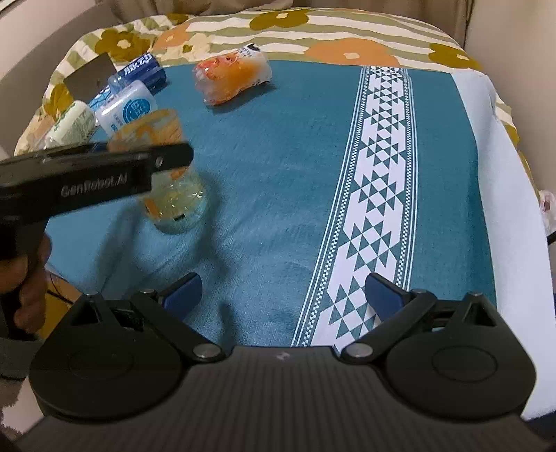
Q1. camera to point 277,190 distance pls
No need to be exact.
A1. roughly 9in

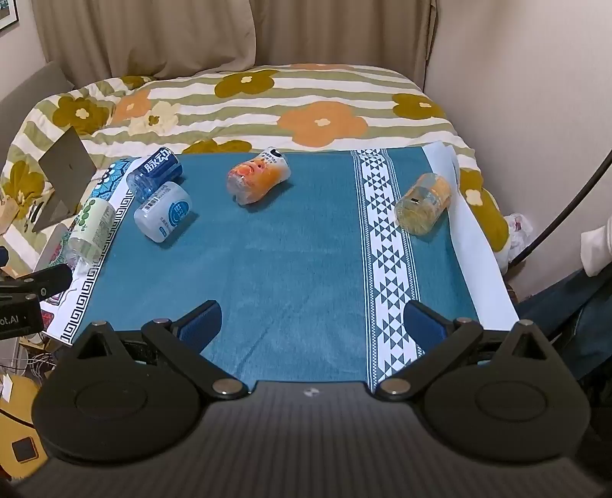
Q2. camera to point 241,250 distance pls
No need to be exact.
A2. roughly 15in

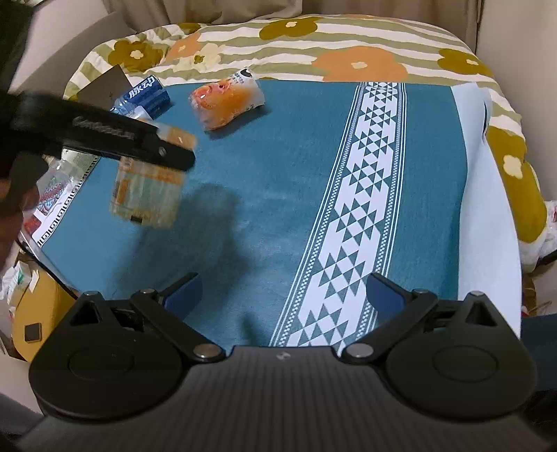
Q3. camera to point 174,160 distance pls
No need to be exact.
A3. roughly 7in

